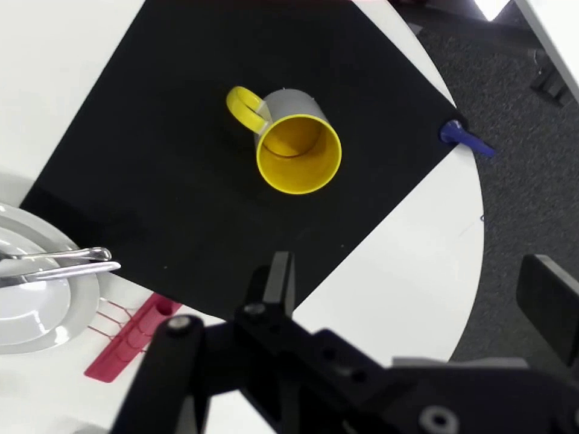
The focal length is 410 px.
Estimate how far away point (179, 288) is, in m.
0.56
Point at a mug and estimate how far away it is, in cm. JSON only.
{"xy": [296, 136], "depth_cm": 48.1}
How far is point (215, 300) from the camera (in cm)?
58.9
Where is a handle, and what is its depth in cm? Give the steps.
Position in the image: (101, 267)
Endpoints: (26, 278), (119, 264)
Apparent size = sqrt((119 - 26)^2 + (278 - 264)^2) = 94 px
Actual size: about 11.0 cm
Depth = focal length * actual size / apparent size = 410 * 11.0 / 94 = 48.0 cm
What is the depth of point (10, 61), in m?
0.40
